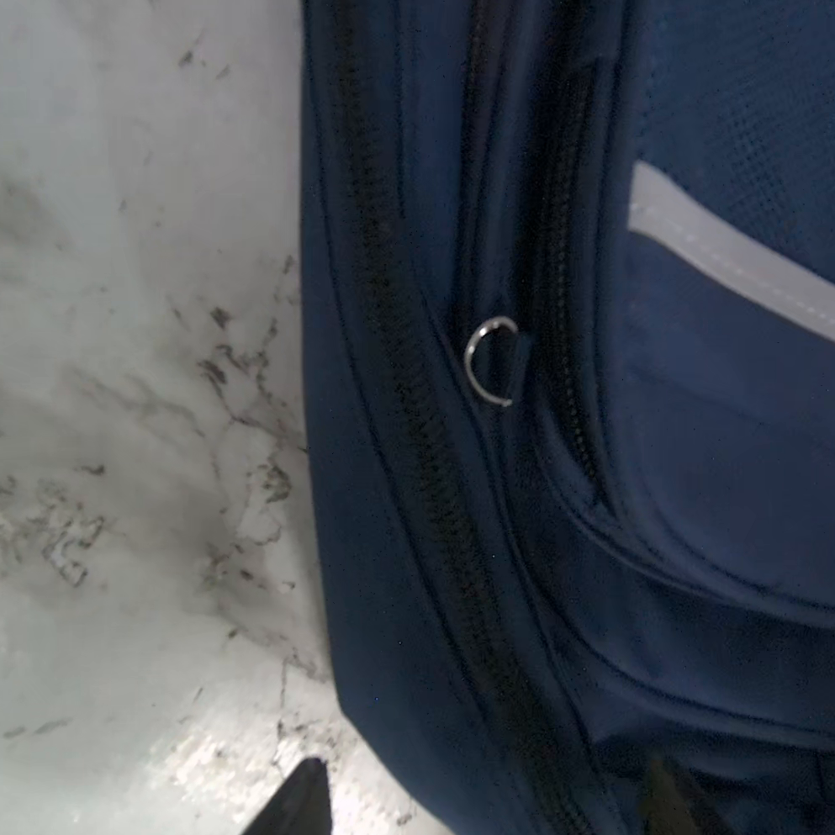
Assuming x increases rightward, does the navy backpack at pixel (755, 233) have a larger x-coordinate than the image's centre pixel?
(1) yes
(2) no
1
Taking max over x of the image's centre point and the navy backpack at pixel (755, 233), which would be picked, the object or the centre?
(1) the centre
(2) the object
2
